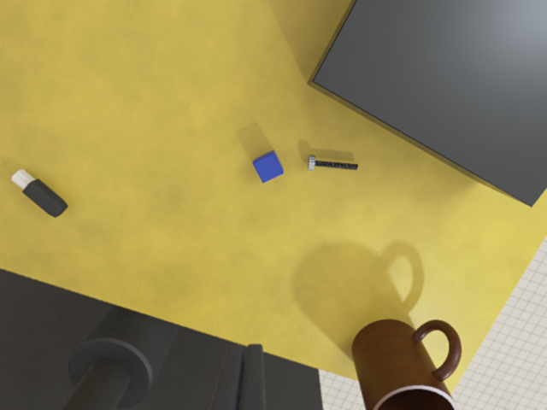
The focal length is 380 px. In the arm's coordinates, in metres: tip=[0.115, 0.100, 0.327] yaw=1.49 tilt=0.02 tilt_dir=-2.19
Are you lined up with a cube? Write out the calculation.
Cube: pixel (268, 166)
Where the gripper would land: (274, 177)
Error right in the image ~ -0.004 m
Error up in the image ~ 0.011 m
Image right, in the arm's axes = (cos(yaw), sin(yaw)) = (cos(1.49), sin(1.49)) = (0.081, 0.997)
Image up, in the arm's axes = (-sin(yaw), cos(yaw)) = (-0.997, 0.081)
Move = error right * image right + error up * image up = -0.004 * (0.081, 0.997) + 0.011 * (-0.997, 0.081) = (-0.011, -0.003) m
Goal = tip + move = (0.115, 0.100) + (-0.011, -0.003) = (0.104, 0.097) m
Distance to move = sqrt((-0.011)**2 + (-0.003)**2) = 0.011 m
Lined up (within 0.02 m)? 0.011 < 0.02, so yes
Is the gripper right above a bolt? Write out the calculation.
Bolt: pixel (329, 164)
Where the gripper would land: (274, 177)
Error right in the image ~ 0.049 m
Error up in the image ~ 0.009 m
Image right, in the arm's axes = (cos(yaw), sin(yaw)) = (cos(1.49), sin(1.49)) = (0.081, 0.997)
Image up, in the arm's axes = (-sin(yaw), cos(yaw)) = (-0.997, 0.081)
Move = error right * image right + error up * image up = 0.049 * (0.081, 0.997) + 0.009 * (-0.997, 0.081) = (-0.005, 0.050) m
Goal = tip + move = (0.115, 0.100) + (-0.005, 0.050) = (0.110, 0.150) m
Distance to move = sqrt((-0.005)**2 + 0.050**2) = 0.050 m
Lined up (within 0.02 m)? 0.050 >= 0.02, so no
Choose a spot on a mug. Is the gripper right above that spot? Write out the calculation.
Mug: pixel (403, 366)
Where the gripper would land: (274, 177)
Error right in the image ~ 0.110 m
Error up in the image ~ -0.154 m
Image right, in the arm's axes = (cos(yaw), sin(yaw)) = (cos(1.49), sin(1.49)) = (0.081, 0.997)
Image up, in the arm's axes = (-sin(yaw), cos(yaw)) = (-0.997, 0.081)
Move = error right * image right + error up * image up = 0.110 * (0.081, 0.997) + (-0.154) * (-0.997, 0.081) = (0.162, 0.097) m
Goal = tip + move = (0.115, 0.100) + (0.162, 0.097) = (0.277, 0.197) m
Distance to move = sqrt(0.162**2 + 0.097**2) = 0.189 m
Lined up (within 0.02 m)? 0.189 >= 0.02, so no
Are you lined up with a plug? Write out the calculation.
Plug: pixel (40, 194)
Where the gripper would land: (274, 177)
Error right in the image ~ -0.214 m
Error up in the image ~ -0.015 m
Image right, in the arm's axes = (cos(yaw), sin(yaw)) = (cos(1.49), sin(1.49)) = (0.081, 0.997)
Image up, in the arm's axes = (-sin(yaw), cos(yaw)) = (-0.997, 0.081)
Move = error right * image right + error up * image up = -0.214 * (0.081, 0.997) + (-0.015) * (-0.997, 0.081) = (-0.002, -0.215) m
Goal = tip + move = (0.115, 0.100) + (-0.002, -0.215) = (0.113, -0.115) m
Distance to move = sqrt((-0.002)**2 + (-0.215)**2) = 0.215 m
Lined up (within 0.02 m)? 0.215 >= 0.02, so no
